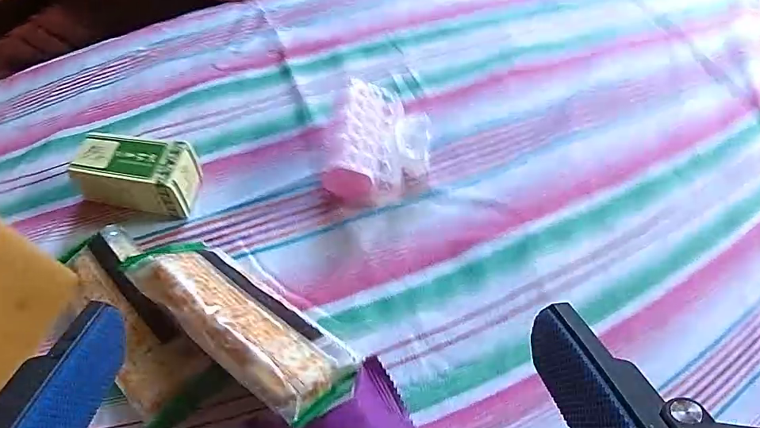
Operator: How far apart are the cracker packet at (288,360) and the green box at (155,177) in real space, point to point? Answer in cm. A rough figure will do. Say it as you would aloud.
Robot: twelve centimetres
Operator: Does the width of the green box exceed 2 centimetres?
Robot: yes
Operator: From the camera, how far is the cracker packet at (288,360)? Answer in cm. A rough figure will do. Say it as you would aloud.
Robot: sixteen centimetres
